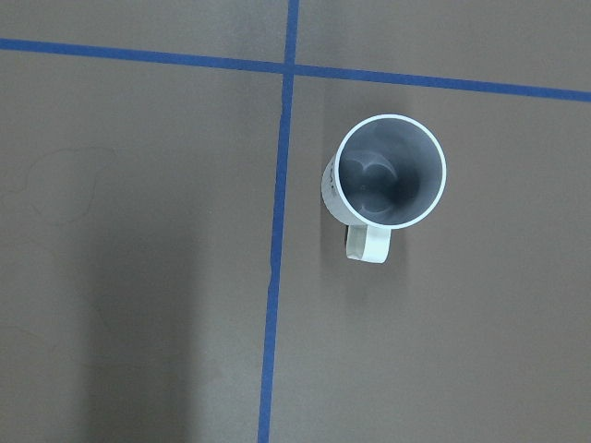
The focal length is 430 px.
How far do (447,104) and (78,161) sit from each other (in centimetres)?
34.8

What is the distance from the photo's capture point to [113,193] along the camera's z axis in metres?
0.385

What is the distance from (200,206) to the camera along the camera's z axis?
0.390 meters

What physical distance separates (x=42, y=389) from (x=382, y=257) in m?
0.316

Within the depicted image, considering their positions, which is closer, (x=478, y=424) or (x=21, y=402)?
(x=21, y=402)

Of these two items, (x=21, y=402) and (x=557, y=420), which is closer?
(x=21, y=402)

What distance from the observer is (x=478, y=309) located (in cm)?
40.4

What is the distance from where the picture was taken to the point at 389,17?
1.348 feet

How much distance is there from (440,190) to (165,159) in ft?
0.788

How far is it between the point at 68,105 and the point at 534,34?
45.0 cm

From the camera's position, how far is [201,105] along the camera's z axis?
0.394 metres

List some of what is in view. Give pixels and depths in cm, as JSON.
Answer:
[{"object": "cup", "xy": [389, 175], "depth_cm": 40.1}]

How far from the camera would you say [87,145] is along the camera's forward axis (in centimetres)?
38.5

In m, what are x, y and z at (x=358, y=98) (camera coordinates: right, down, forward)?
(0.059, -0.116, 0.406)

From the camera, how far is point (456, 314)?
1.320ft

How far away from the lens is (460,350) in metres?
0.401

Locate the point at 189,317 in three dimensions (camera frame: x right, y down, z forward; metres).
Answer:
(-0.096, 0.088, 0.384)

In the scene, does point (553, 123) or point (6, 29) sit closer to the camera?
point (6, 29)
